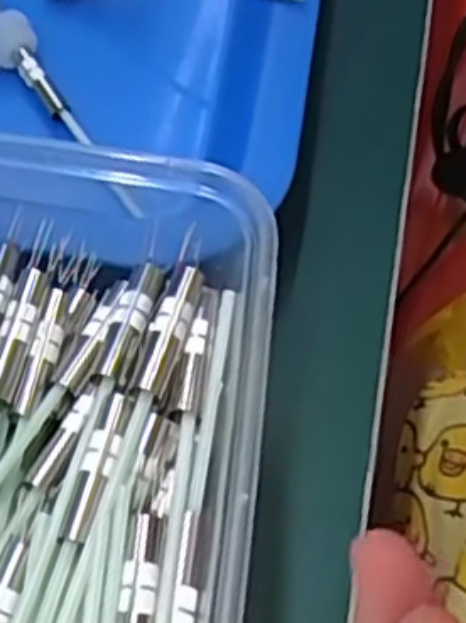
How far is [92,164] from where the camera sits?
203 mm

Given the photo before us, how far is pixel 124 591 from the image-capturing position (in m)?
0.163

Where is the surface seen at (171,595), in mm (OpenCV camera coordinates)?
(-10, 46, 164)

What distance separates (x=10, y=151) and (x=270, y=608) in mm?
117

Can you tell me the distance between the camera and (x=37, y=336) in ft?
0.642

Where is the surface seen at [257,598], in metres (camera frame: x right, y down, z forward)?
(0.005, 0.065, 0.229)

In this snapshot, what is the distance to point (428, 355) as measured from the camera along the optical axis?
3.472 ft

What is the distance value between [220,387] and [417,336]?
2.901ft

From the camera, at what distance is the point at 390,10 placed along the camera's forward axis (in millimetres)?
318

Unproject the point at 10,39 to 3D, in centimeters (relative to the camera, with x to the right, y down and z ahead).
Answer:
(-6.5, -7.9, 28.3)

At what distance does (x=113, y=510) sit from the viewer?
6.57 inches

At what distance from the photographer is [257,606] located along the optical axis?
0.749ft

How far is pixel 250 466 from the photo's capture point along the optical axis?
170 mm

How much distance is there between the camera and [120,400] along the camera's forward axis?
0.592ft

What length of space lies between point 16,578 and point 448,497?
402 mm
